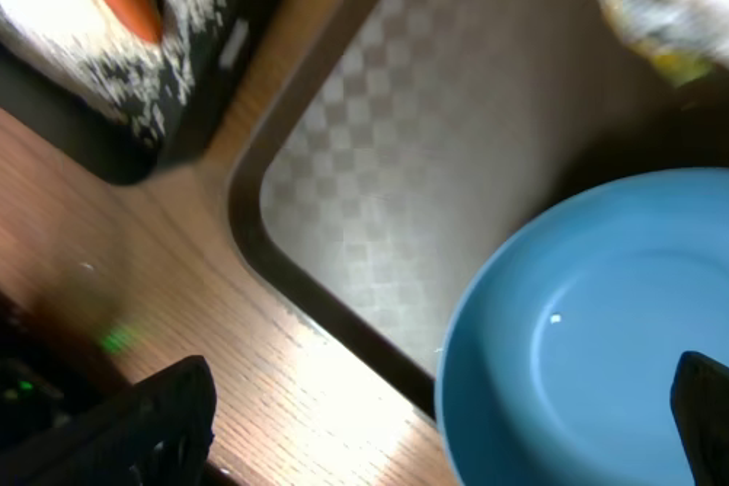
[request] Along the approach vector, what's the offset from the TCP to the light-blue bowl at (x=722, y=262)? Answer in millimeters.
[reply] Around 122 mm to go.
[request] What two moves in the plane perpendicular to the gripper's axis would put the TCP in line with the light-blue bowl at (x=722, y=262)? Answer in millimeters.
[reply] Move the gripper 136 mm to the right and 38 mm down.
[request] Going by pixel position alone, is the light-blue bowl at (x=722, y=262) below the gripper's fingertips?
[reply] No.
